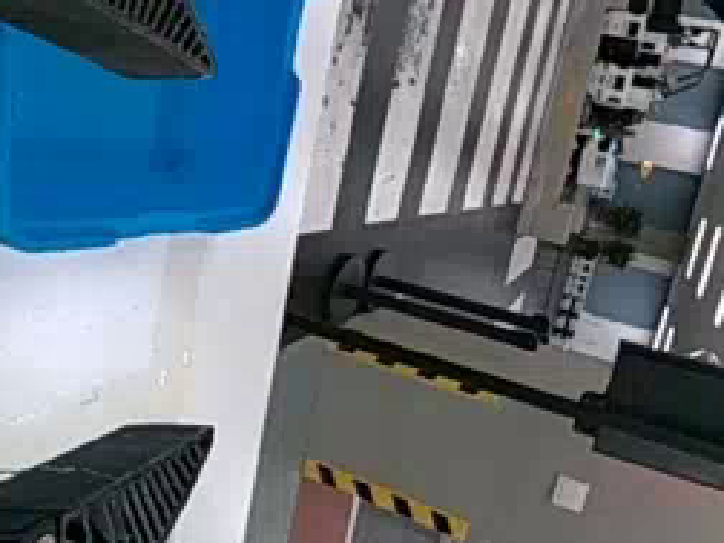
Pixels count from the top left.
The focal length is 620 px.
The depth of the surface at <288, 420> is 268 cm.
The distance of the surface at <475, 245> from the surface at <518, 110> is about 125 cm.
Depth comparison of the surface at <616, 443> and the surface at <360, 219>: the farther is the surface at <360, 219>.
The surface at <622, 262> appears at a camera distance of 1343 cm.
